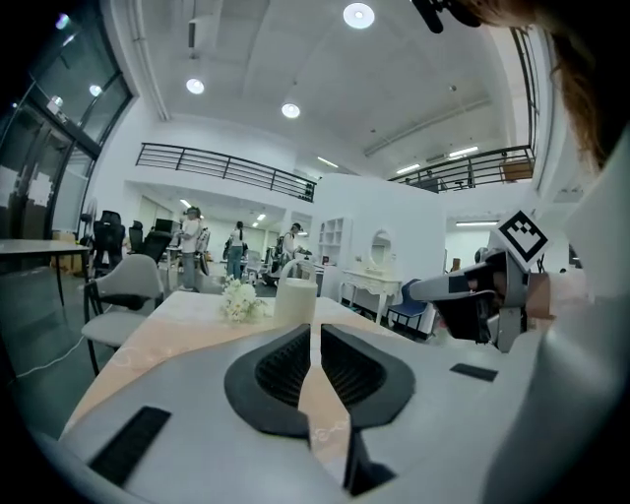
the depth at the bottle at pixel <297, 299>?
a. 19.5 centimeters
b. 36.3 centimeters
a

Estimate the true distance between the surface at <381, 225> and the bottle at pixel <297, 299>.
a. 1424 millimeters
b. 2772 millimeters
b

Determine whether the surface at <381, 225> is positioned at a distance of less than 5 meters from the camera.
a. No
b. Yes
b

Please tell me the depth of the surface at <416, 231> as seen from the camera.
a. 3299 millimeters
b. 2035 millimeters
b

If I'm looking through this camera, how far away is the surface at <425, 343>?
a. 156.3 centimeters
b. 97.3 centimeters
a

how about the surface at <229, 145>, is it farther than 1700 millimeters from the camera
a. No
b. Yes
b

